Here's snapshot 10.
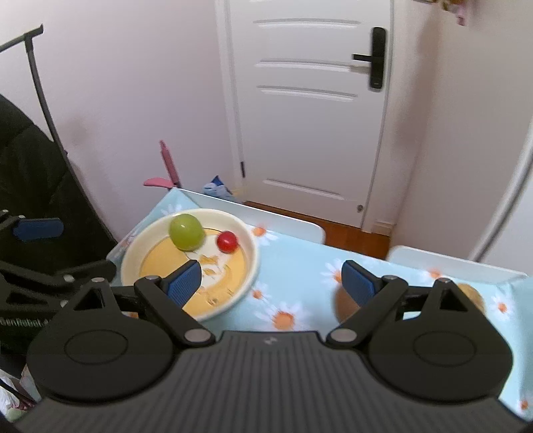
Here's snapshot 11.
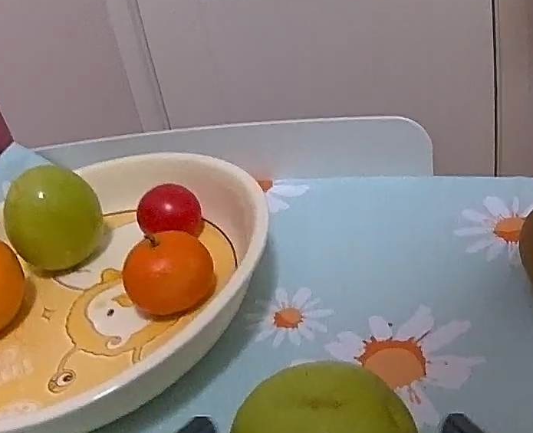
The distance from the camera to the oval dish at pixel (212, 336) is 8 inches.
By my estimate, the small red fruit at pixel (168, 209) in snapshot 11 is 11 inches from the camera.
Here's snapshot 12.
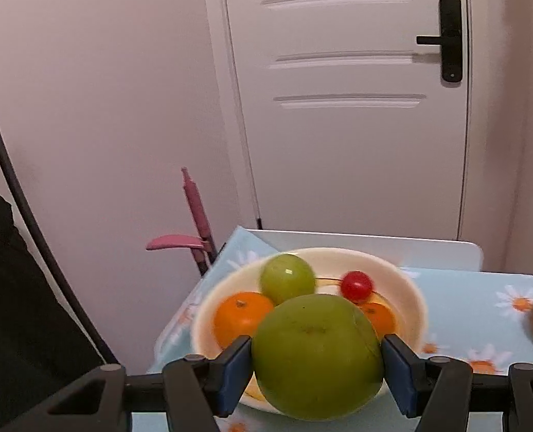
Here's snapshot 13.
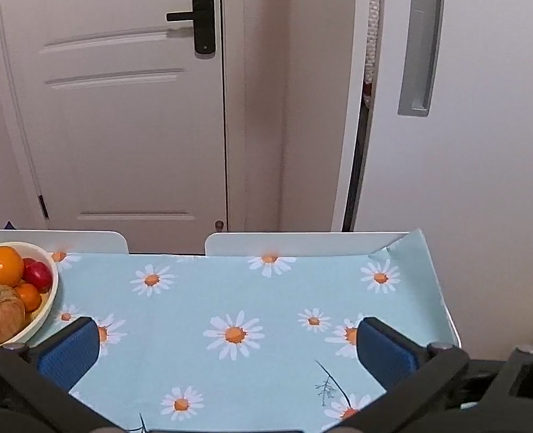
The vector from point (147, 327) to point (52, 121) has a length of 46 inches.
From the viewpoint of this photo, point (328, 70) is 23 inches away.
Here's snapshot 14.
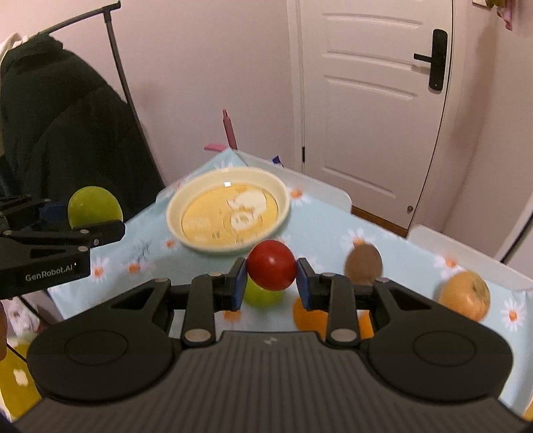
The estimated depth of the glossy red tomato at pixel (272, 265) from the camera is 5 inches.
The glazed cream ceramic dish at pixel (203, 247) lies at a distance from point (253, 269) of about 8 inches.
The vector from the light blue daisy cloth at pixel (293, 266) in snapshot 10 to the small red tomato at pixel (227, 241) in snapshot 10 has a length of 4 inches.
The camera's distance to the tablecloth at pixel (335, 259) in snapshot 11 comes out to 10 inches.
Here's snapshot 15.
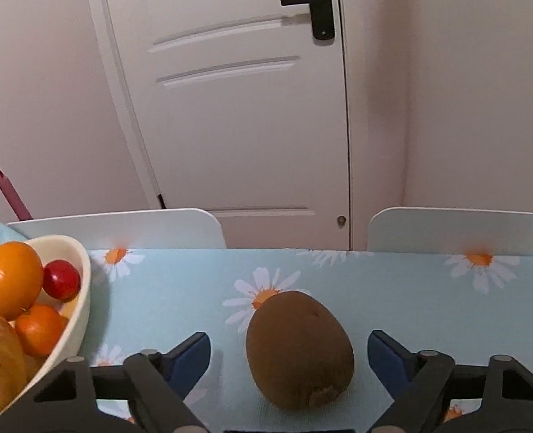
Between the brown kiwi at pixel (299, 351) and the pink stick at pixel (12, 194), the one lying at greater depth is the pink stick.
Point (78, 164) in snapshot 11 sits 14 inches from the camera.
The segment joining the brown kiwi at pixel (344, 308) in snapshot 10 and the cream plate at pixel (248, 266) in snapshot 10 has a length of 5 inches.
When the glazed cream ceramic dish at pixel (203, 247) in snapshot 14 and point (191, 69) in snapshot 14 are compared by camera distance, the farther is point (191, 69) in snapshot 14.
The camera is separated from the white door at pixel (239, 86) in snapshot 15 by 41 inches.
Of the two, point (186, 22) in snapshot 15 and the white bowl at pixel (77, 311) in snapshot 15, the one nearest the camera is the white bowl at pixel (77, 311) in snapshot 15.
